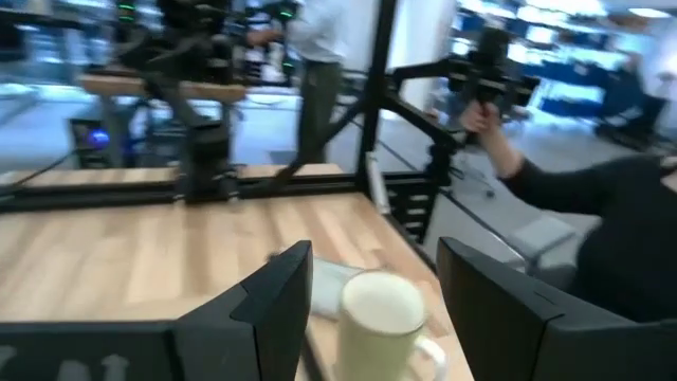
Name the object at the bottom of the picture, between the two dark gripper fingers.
It is a pale mug with a handle.
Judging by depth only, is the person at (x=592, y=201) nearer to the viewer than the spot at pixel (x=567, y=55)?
Yep
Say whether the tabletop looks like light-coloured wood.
Yes, it does.
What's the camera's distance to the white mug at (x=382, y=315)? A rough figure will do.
About 0.3 meters
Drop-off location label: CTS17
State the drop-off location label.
CTS17
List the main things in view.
Gripper fingers, a mug, a wooden table, black robotic equipment, people
